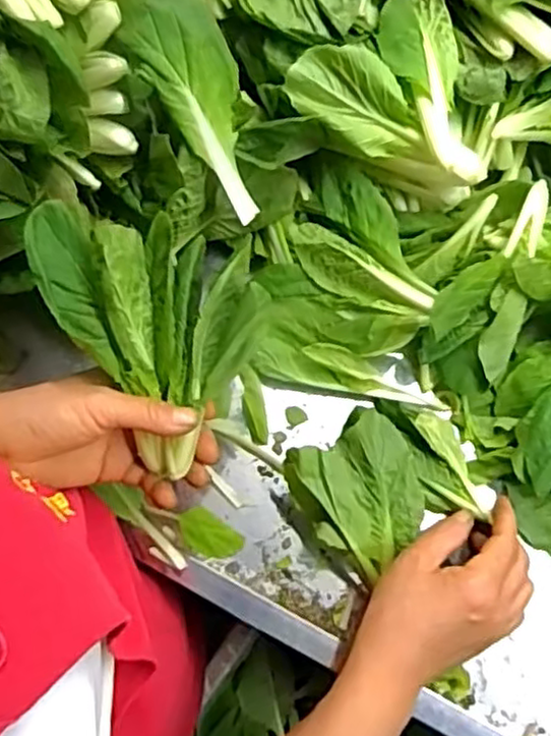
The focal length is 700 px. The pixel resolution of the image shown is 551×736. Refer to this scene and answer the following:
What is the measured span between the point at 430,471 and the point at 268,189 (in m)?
0.23

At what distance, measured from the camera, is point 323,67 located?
1.470 ft

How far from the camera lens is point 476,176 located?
451 millimetres

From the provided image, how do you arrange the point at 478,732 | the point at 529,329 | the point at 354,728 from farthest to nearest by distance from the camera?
1. the point at 529,329
2. the point at 478,732
3. the point at 354,728

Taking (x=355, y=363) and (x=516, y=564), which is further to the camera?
(x=355, y=363)

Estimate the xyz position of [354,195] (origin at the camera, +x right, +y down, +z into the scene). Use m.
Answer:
(0.055, -0.121, 0.482)

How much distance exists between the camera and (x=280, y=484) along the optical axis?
509 mm

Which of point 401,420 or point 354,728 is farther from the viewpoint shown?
point 401,420

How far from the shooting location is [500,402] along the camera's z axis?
0.51 m

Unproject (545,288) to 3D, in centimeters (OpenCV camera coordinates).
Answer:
(18.1, -5.4, 46.9)

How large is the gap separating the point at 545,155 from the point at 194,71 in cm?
27.4

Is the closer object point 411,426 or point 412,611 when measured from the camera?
point 412,611

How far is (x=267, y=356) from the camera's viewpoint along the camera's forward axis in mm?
510

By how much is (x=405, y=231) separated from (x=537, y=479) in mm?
189

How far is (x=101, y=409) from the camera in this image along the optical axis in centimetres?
38.9

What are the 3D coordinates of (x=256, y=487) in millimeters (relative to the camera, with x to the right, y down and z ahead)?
(-14, 84, 506)

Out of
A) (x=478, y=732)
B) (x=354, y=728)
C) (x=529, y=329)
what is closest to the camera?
(x=354, y=728)

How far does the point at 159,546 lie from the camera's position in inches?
18.93

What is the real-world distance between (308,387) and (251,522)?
0.342ft

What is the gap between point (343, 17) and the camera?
44.6cm

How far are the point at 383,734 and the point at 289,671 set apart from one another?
0.27 meters

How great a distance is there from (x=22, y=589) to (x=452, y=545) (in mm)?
273

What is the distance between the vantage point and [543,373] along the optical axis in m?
0.48
